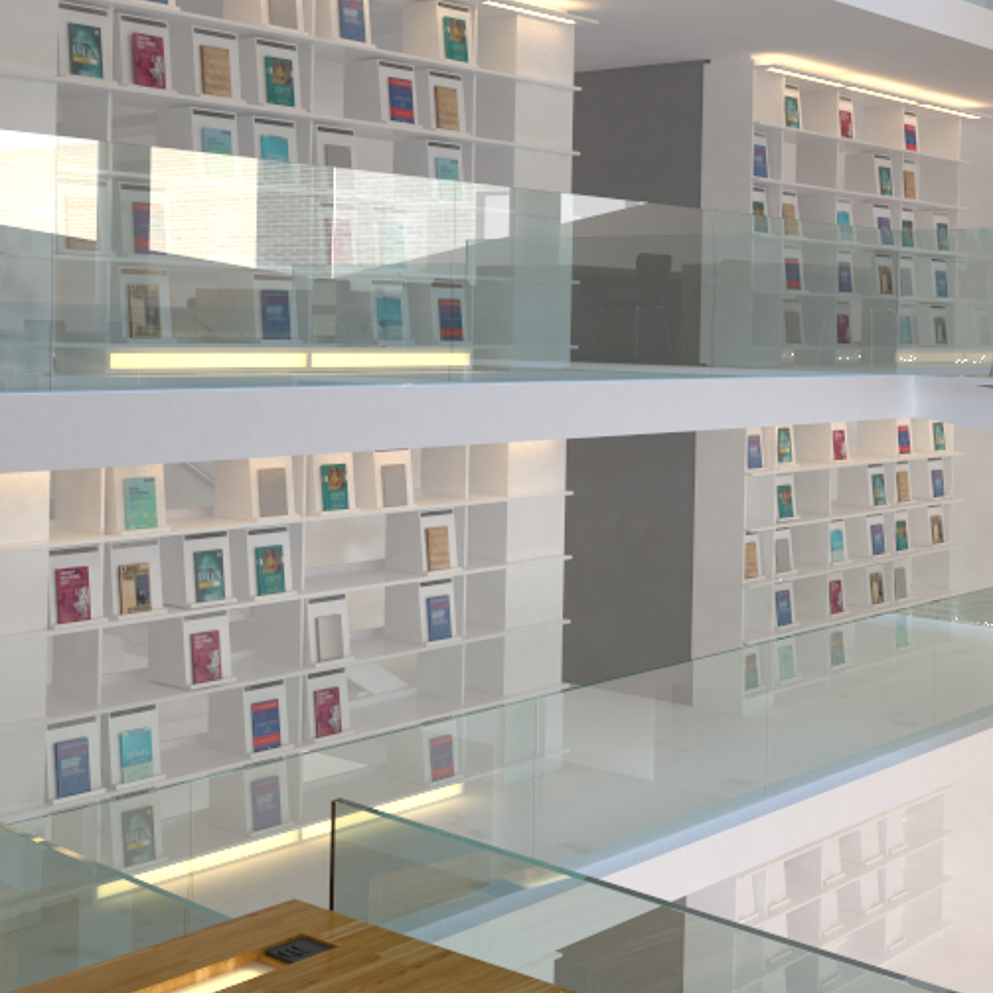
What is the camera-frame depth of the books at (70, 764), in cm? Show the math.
Edges: (70, 738), (74, 795)
Physical size across the view ≈ 21.8 cm
Apparent size = √((74 − 70)² + (795 − 738)²) = 57 px
Focal length ≈ 1750 px
Depth = focal length × physical size ÷ apparent size = 1750 × 21.8 ÷ 57 = 669.3 cm
